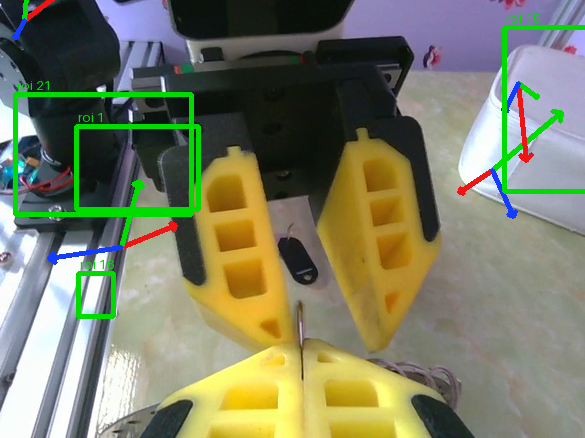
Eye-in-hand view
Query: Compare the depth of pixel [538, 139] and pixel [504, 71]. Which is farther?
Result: pixel [504, 71]
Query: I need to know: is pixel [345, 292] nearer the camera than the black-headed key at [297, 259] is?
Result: yes
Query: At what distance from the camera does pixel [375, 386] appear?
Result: roughly 70 millimetres
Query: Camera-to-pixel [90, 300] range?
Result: roughly 260 millimetres
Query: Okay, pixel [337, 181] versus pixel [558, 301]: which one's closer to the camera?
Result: pixel [337, 181]
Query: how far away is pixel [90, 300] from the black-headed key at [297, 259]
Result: roughly 160 millimetres
